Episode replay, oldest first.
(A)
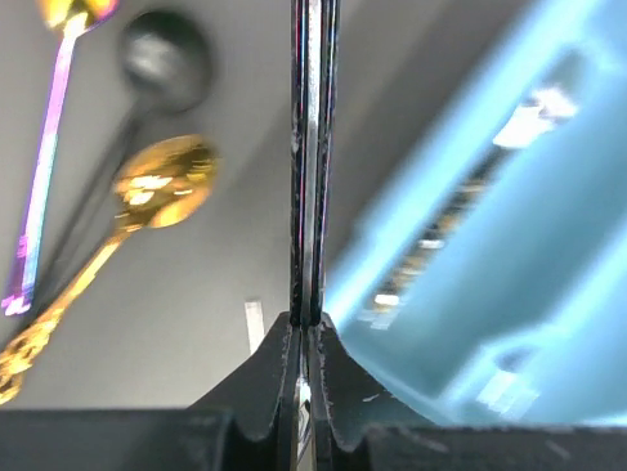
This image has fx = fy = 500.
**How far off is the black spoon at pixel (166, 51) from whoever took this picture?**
around 24.8 cm

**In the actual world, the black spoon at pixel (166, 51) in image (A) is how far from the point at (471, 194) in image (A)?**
around 20.3 cm

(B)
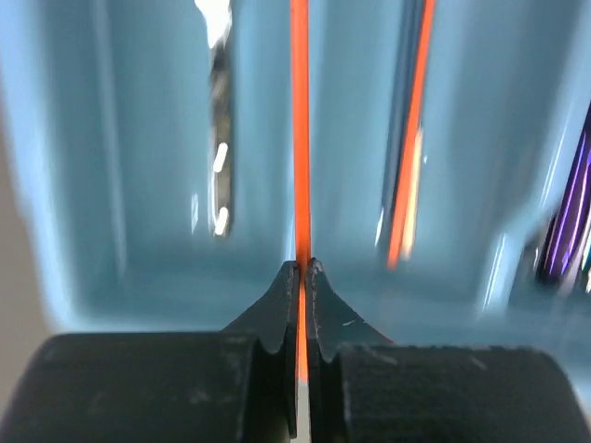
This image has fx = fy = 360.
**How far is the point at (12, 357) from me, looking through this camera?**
around 34.0 cm

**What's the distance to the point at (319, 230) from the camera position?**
around 26.0 cm

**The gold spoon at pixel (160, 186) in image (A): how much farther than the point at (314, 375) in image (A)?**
around 17.6 cm

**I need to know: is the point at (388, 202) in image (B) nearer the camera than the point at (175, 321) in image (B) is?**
no

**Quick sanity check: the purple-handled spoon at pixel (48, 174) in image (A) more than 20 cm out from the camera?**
yes

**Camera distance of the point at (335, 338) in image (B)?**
around 7.4 cm

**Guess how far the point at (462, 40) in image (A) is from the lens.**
around 31.4 cm

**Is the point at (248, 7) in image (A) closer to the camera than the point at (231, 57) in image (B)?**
no

